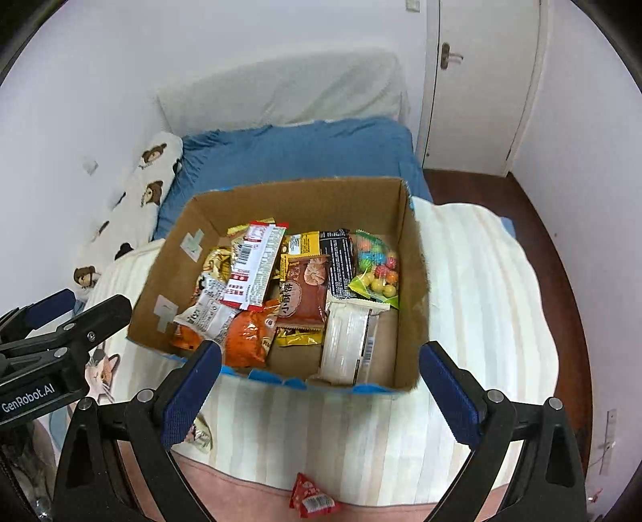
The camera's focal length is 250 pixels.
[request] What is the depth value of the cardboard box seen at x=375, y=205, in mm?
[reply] 336 mm, roughly.
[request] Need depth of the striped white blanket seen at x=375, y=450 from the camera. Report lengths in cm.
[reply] Around 22.9 cm.
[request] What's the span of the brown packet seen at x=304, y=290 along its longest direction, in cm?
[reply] 9.3 cm, roughly.
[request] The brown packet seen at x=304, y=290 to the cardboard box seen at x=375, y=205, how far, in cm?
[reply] Roughly 15.7 cm.
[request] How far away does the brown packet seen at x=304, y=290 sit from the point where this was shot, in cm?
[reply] Roughly 29.5 cm.
